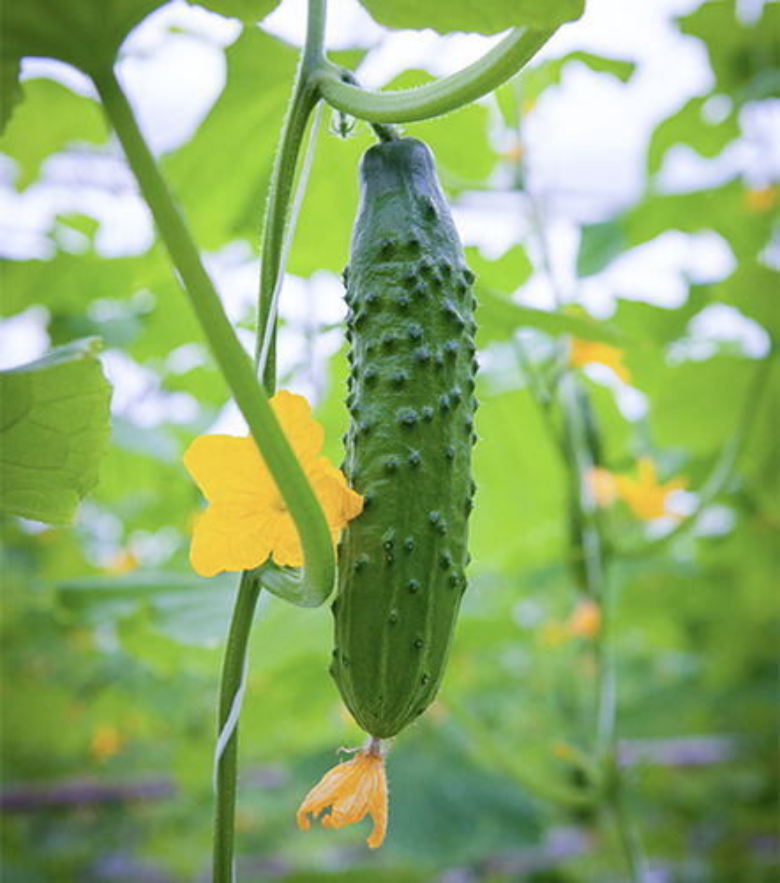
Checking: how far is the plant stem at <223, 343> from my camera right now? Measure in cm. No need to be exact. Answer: 24 cm
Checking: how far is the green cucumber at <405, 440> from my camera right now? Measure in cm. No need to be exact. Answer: 26 cm
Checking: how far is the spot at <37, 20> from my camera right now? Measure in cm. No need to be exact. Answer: 25 cm
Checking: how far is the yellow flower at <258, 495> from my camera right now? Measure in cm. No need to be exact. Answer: 25 cm
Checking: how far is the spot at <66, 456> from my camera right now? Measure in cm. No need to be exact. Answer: 27 cm
